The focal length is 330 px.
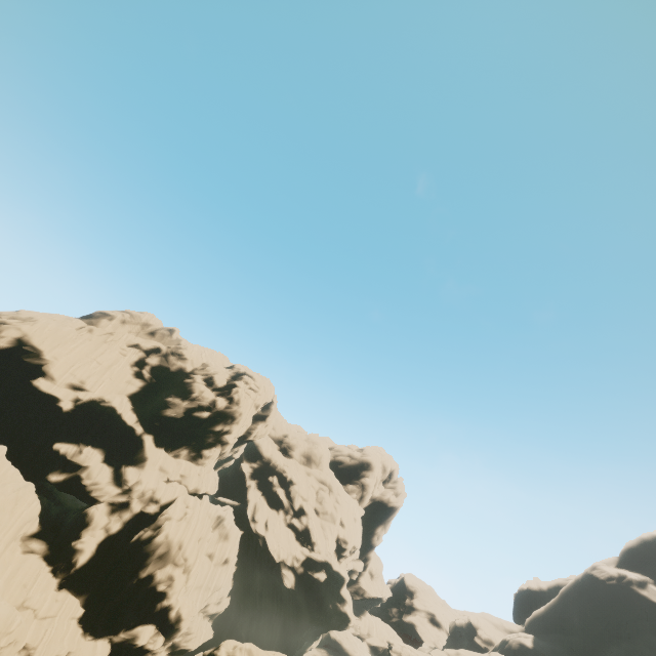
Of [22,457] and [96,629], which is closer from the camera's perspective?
[96,629]

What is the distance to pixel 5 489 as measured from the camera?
30.4 meters

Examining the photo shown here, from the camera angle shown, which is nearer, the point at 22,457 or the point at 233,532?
the point at 22,457

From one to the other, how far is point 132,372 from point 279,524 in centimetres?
3461

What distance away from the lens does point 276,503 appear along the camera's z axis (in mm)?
59656

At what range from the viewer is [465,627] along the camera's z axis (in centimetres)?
7256

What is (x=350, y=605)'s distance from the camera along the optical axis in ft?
161

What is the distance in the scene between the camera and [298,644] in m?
48.1

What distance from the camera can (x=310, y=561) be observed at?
2047 inches

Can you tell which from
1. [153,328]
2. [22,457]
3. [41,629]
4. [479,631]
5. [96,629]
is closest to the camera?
[41,629]

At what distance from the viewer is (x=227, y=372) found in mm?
56594

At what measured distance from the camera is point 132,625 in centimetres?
3428

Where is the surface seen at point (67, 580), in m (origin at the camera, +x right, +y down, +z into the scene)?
(-24.89, 24.11, 31.30)

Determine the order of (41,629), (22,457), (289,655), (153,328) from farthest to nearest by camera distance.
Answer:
(153,328), (289,655), (22,457), (41,629)

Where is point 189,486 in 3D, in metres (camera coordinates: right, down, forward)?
(-17.84, 20.34, 42.12)

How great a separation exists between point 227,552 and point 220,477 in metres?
23.5

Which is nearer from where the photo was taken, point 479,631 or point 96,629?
point 96,629

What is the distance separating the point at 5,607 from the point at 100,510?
9578 mm

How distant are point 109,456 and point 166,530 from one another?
11.8 meters

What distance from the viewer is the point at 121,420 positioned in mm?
42062

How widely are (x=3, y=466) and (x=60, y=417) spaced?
332 inches

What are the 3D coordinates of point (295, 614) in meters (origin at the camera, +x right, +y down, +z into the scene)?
(-4.69, 41.65, 47.69)

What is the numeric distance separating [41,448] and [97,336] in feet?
59.1
